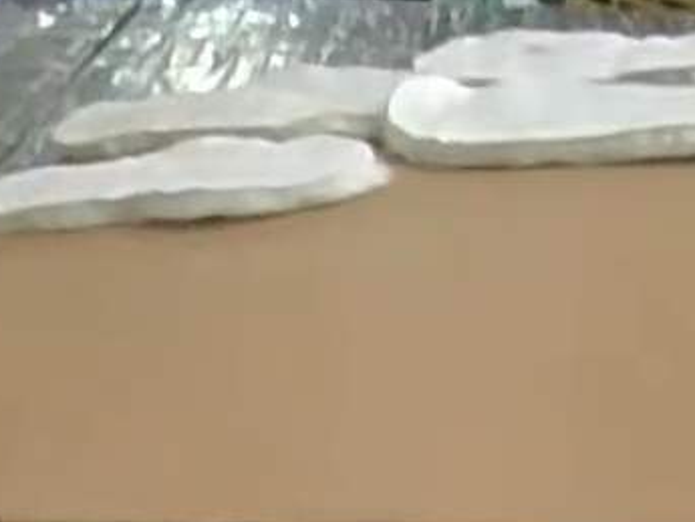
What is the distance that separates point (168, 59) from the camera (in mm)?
1086

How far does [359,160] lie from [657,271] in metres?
0.24

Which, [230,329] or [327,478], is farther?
[230,329]

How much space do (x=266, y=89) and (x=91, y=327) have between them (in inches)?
11.17

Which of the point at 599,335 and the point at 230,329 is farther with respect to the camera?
the point at 230,329

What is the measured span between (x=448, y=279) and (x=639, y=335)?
0.12m

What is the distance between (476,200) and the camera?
0.72 m

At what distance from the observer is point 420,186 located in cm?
75.0

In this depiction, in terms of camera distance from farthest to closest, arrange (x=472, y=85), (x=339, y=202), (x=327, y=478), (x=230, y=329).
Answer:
(x=472, y=85) > (x=339, y=202) > (x=230, y=329) > (x=327, y=478)

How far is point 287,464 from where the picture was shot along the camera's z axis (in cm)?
58.5

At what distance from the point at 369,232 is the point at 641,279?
16.5cm

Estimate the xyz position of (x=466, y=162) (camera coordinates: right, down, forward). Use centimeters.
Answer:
(7.1, -5.9, 76.8)

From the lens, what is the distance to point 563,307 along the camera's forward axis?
2.003 feet

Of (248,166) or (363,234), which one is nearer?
(363,234)

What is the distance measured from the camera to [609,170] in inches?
28.30

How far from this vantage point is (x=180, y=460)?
0.59m

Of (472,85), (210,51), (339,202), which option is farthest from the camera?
(210,51)

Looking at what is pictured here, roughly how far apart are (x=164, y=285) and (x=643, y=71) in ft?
1.07

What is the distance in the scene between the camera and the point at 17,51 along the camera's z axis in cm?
110.7

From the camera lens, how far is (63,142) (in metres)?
0.93

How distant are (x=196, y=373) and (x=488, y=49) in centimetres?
36.8

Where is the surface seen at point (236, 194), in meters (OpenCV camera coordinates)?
(-0.064, -0.039, 0.781)

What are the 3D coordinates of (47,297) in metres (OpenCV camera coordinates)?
(-0.158, 0.019, 0.719)
